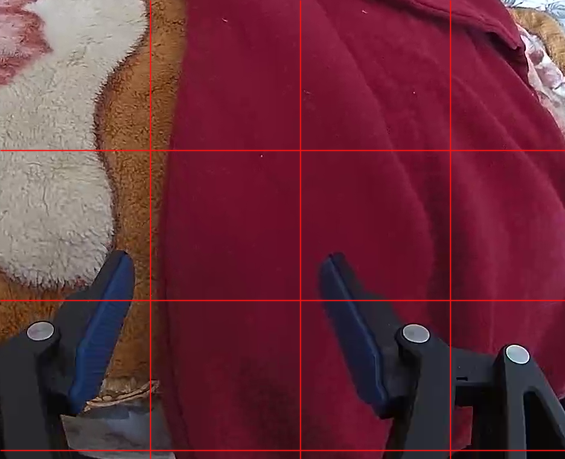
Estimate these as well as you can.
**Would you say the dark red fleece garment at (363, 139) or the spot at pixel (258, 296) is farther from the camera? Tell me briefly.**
The dark red fleece garment at (363, 139) lies farther out.

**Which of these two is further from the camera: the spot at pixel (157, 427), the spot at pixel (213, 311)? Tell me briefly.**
The spot at pixel (157, 427) is the farther one.

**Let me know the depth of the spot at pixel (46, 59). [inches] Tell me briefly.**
5.6 inches or so.

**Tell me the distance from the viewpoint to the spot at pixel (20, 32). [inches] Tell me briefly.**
Close to 5.5 inches.

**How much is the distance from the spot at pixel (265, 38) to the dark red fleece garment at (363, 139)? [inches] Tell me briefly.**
They're about 2.9 inches apart.

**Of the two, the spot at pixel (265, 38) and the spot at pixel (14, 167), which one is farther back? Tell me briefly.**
Looks like the spot at pixel (265, 38).

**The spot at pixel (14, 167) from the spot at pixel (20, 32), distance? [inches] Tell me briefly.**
It's about 3.3 inches.

